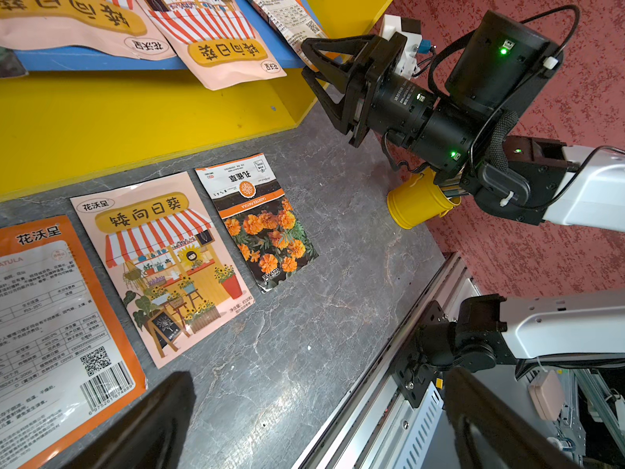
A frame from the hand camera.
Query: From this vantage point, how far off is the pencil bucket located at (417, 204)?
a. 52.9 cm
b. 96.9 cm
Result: a.
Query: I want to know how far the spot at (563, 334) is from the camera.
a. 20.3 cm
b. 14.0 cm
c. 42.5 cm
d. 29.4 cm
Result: d.
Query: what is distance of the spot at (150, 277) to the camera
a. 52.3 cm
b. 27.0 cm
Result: b.
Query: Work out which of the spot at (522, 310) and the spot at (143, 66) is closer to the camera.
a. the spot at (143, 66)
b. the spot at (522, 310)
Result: a.
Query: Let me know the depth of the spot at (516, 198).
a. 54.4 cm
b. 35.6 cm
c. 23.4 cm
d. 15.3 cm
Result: c.
